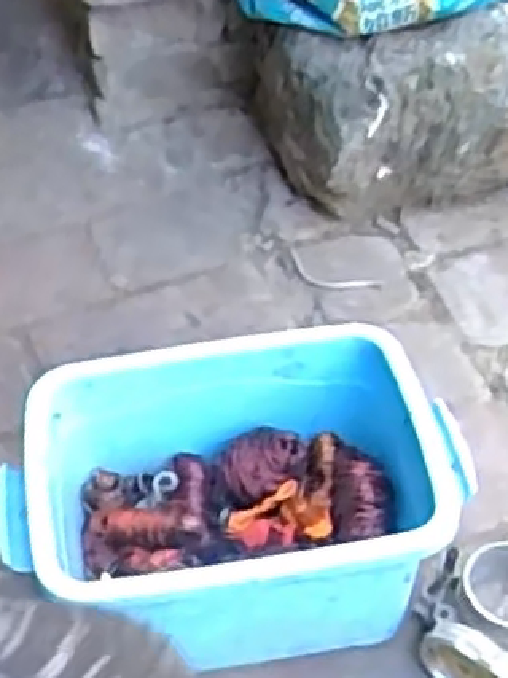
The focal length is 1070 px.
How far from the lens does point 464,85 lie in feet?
3.006

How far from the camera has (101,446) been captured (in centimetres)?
77.8

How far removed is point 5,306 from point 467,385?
0.418m

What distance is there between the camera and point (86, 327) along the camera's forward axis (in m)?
0.957

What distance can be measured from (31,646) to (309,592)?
1.433ft

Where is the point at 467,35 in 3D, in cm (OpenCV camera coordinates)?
(18.2, -25.8, 93.0)

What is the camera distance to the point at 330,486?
0.771m

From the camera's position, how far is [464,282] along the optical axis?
973mm

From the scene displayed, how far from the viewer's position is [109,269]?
1.016 metres

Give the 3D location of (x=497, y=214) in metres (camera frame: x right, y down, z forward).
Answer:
(0.234, -0.119, 1.039)

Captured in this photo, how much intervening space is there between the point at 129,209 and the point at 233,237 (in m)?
0.115

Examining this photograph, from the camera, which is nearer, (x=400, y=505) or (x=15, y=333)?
(x=400, y=505)

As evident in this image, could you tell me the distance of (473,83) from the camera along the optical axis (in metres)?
0.928

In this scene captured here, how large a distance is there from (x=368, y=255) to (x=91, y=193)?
0.941 feet

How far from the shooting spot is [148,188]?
1.086 meters

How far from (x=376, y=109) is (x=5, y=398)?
0.400m

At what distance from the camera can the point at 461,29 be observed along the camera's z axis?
0.930 metres

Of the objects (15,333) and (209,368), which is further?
(15,333)

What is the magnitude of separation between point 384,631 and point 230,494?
14.5 centimetres

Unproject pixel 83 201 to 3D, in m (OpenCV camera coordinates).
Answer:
(-0.171, -0.137, 1.073)
